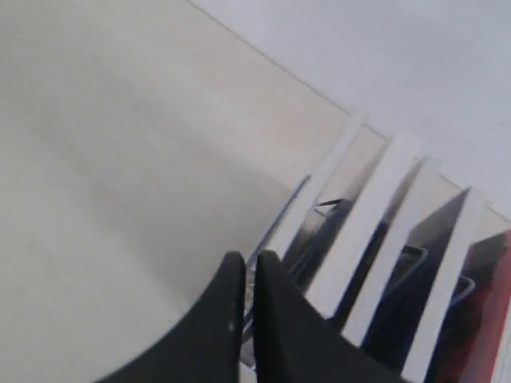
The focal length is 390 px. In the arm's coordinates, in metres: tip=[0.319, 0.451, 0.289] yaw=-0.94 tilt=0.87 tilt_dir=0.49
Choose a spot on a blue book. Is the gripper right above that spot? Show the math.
Blue book: at (419, 279)
Spot straight below the gripper: (192, 355)
Error right in the picture ≈ 0.136 m
Error up in the picture ≈ 0.037 m
Picture right, in the arm's axes = (cos(yaw), sin(yaw)) = (cos(-0.94), sin(-0.94)) = (0.590, -0.808)
Picture up, in the arm's axes = (-sin(yaw), cos(yaw)) = (0.808, 0.590)
Move = error right · picture right + error up · picture up = 0.136 · (0.590, -0.808) + 0.037 · (0.808, 0.590) = (0.110, -0.088) m
Target = tip + move = (0.319, 0.451) + (0.110, -0.088) = (0.429, 0.363) m
Distance to move = √(0.110² + (-0.088)²) = 0.141 m
Lined up (within 0.02 m)? 0.141 ≥ 0.02, so no
